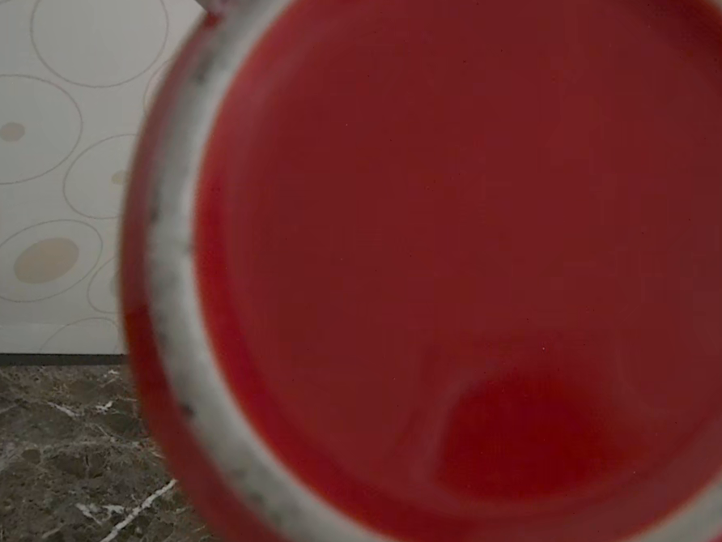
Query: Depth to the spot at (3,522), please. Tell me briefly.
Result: The spot at (3,522) lies at roughly 51.1 centimeters from the camera.
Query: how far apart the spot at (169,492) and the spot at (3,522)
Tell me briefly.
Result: distance from the spot at (169,492) to the spot at (3,522) is roughly 16.4 centimeters
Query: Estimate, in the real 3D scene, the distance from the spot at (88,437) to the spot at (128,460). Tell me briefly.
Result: The distance of the spot at (88,437) from the spot at (128,460) is about 4.3 centimeters.
